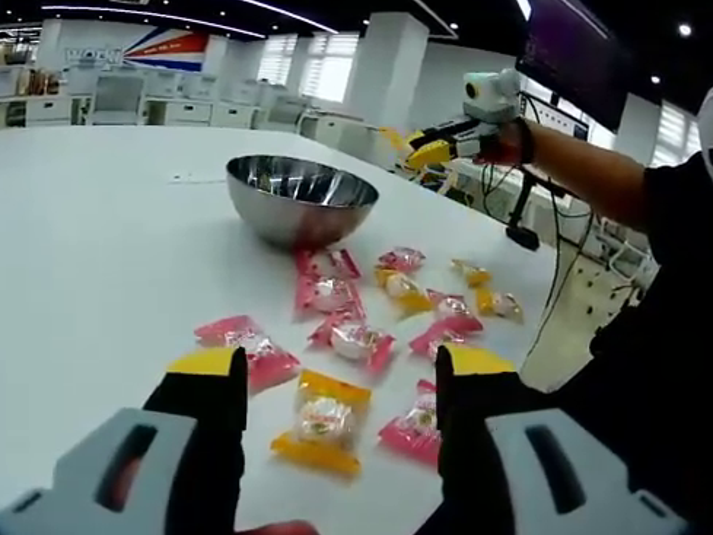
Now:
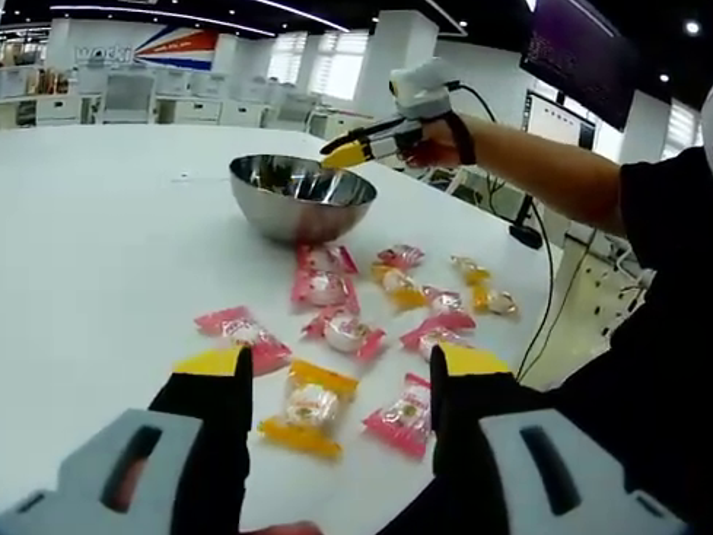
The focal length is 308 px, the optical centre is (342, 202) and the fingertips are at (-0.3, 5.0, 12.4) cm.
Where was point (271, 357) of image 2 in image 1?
[279, 369]
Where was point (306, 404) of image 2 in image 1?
[320, 418]
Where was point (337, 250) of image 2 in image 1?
[338, 253]
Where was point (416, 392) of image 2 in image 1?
[430, 400]
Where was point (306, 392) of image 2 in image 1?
[319, 405]
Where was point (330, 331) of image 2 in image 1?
[337, 339]
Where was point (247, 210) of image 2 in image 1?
[244, 212]
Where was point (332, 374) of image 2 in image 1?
[343, 384]
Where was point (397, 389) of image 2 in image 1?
[410, 398]
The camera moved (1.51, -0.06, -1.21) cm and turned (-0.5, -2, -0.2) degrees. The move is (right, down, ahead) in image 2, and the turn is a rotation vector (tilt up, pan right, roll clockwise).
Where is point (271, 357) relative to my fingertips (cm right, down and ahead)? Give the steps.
Match in image 1: (279, 369)
Lens distortion: noticeable, but triangulation still works here
With the camera's turn undone = (279, 369) rotated by (0.5, 2, 0.2) degrees = (290, 364)
Parallax in x = 290 - 271 = 19 px
Pixels from centre = 290 - 342 = -52 px
Depth = (focal length * move right - pixels from centre * move ahead) / parallax = (308 * 1.51 - (-52) * (-1.21)) / 19 = (465.08 - 62.92) / 19 = 402.16 / 19 = 21.2 cm
Right of the camera ~ -5.5 cm
Down from the camera ~ 12.1 cm
Offset = (right, down, depth) - fingertips = (-5.5, 12.1, 21.2) - (-0.3, 5.0, 12.4) = (-5.2, 7.1, 8.8) cm
Would closing now pinch that exact spot? no
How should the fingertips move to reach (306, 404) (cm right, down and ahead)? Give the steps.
Match in image 1: (320, 418)
Lens distortion: too large to triangulate
Estimated depth ~ 16.7 cm
Right of the camera ~ -2.3 cm
Down from the camera ~ 13.1 cm
Offset = (right, down, depth) - fingertips = (-2.3, 13.1, 16.7) - (-0.3, 5.0, 12.4) = (-2.0, 8.1, 4.3) cm
Would closing now pinch that exact spot? no
